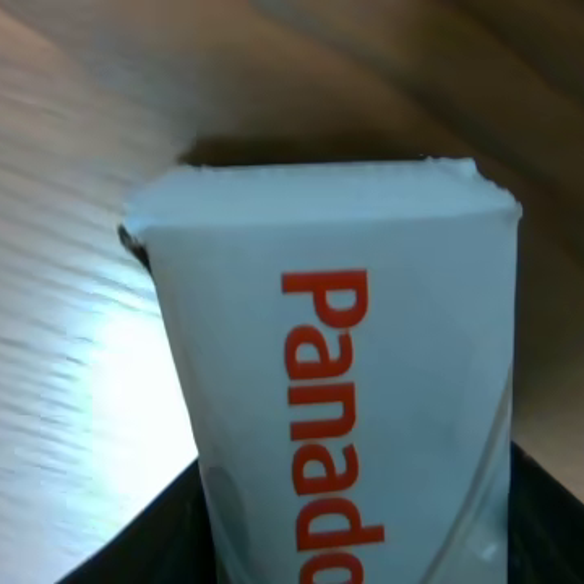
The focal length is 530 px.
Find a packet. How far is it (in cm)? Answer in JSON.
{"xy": [331, 266], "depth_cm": 6.5}
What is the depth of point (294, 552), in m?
0.071
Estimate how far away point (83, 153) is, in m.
0.084
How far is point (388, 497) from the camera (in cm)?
7.1
